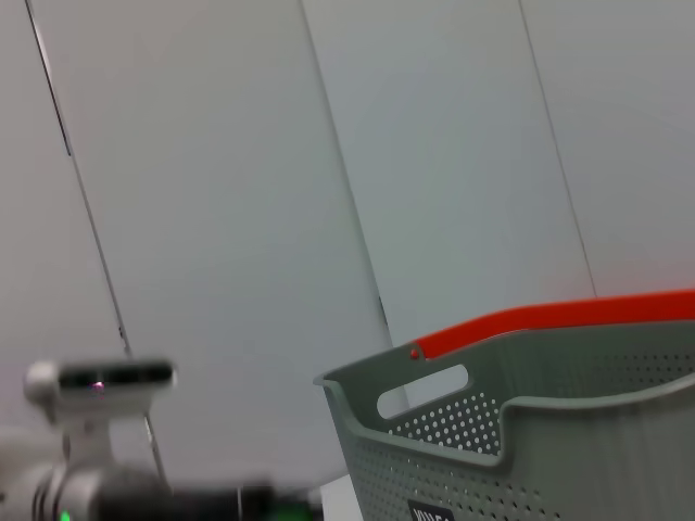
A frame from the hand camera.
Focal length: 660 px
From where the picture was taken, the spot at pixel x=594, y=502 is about 32.8 centimeters away.
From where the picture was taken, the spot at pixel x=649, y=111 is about 56.5 centimeters away.
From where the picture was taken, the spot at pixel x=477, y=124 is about 74.5 centimeters away.
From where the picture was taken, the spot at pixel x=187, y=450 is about 86.1 centimeters away.
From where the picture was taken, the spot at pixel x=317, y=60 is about 98.3 centimeters away.
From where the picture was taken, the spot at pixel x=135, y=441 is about 83.6 centimeters away.
